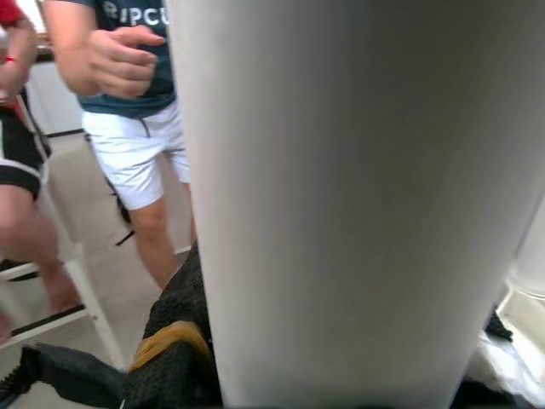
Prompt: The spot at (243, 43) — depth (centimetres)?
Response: 5.9 cm.

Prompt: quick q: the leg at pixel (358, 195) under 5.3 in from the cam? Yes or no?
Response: Yes.

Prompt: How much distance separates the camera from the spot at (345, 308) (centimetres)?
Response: 6.4 cm.

